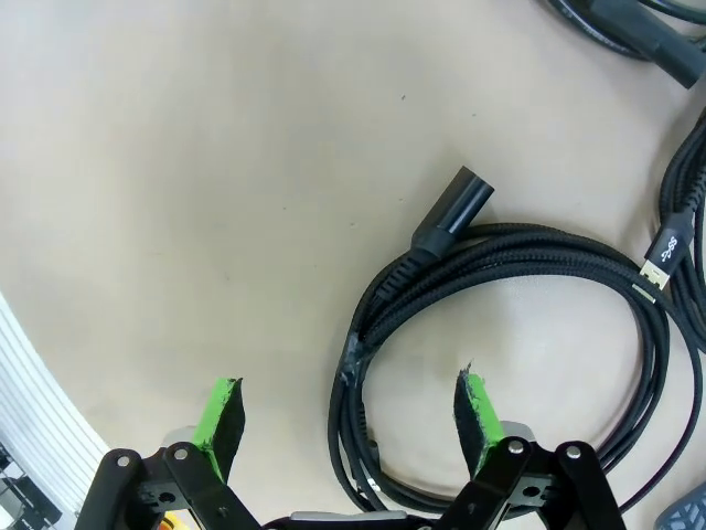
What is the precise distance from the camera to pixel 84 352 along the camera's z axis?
7.35 inches

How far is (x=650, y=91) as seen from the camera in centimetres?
11.7

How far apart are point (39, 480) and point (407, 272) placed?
793 millimetres

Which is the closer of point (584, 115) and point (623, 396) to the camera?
point (584, 115)

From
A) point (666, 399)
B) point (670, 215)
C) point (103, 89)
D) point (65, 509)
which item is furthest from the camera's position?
point (65, 509)

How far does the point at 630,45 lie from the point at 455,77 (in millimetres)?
68

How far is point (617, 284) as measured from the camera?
134 mm

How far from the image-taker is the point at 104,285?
170mm

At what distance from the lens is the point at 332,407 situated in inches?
6.49

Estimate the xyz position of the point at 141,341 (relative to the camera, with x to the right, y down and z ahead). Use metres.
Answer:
(-0.106, 0.034, 0.178)

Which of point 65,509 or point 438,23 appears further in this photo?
point 65,509

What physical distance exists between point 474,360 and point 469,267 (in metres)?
0.05

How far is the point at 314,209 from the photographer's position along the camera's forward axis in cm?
14.9

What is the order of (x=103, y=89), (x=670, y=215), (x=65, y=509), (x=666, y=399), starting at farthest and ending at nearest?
(x=65, y=509), (x=666, y=399), (x=103, y=89), (x=670, y=215)

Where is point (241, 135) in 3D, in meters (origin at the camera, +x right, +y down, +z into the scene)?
(-0.043, -0.053, 0.142)

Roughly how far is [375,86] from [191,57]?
7.5cm

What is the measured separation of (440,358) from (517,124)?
3.90 inches

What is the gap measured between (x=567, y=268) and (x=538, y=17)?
0.10 metres

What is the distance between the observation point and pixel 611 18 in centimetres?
9.3

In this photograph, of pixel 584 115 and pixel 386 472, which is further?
pixel 386 472

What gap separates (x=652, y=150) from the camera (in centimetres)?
12.5

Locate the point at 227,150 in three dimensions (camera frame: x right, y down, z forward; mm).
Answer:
(-49, -48, 144)

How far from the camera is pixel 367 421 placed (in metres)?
0.18
